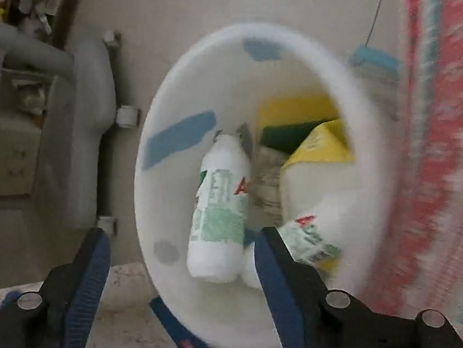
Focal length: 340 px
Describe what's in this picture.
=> A gripper is poised over a white tub holding white bottles with green and red labels and some yellow items, with a red patterned fabric off to the right.
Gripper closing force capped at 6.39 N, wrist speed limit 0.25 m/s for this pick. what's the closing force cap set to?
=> 6.39 N
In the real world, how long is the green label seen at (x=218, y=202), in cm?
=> 5.4 cm
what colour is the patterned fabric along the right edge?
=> Mostly red
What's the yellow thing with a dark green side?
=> It looks like a kitchen scrubbing sponge.
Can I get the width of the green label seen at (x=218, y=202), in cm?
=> 3.7 cm
